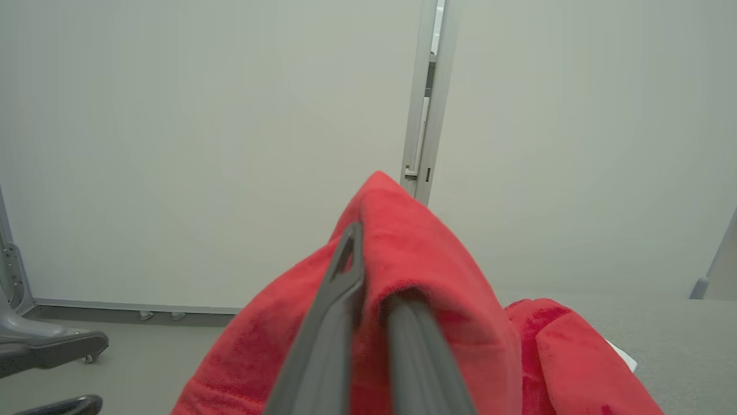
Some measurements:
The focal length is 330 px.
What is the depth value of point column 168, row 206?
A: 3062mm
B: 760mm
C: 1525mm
B

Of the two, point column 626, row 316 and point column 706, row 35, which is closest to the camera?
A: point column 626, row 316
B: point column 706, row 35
A

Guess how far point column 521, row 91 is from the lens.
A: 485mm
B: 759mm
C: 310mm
B

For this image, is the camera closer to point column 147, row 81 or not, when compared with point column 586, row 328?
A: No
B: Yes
A

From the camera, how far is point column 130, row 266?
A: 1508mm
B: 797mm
B

